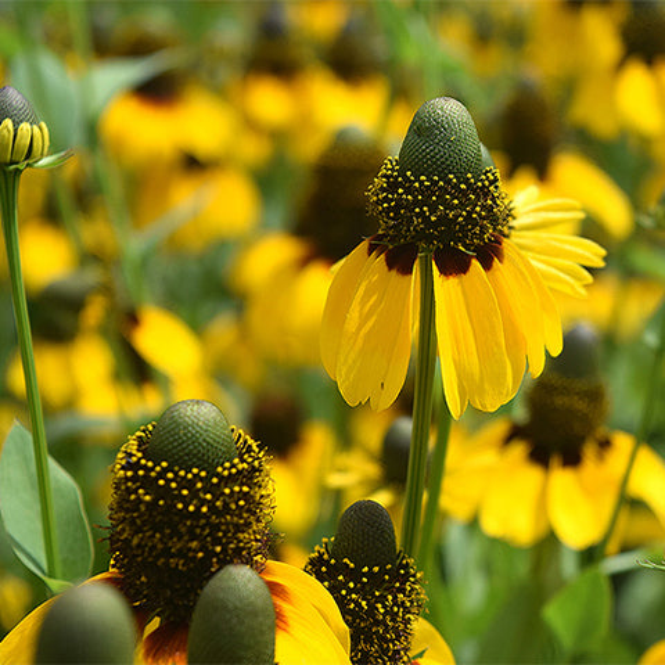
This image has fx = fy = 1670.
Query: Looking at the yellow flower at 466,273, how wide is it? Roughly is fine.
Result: Probably around 0.03 m.
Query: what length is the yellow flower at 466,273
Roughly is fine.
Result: Approximately 0.04 m.
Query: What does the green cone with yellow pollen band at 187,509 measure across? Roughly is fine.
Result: Best guess: 0.02 m.
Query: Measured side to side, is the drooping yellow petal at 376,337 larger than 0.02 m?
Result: No.
